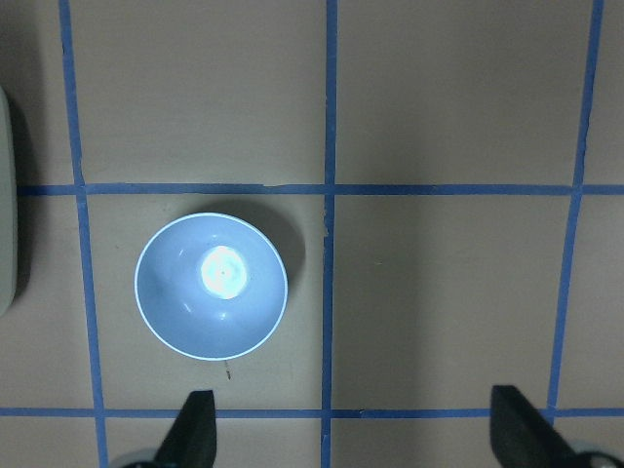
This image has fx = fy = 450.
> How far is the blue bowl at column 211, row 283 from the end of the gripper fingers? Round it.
approx. 31 cm
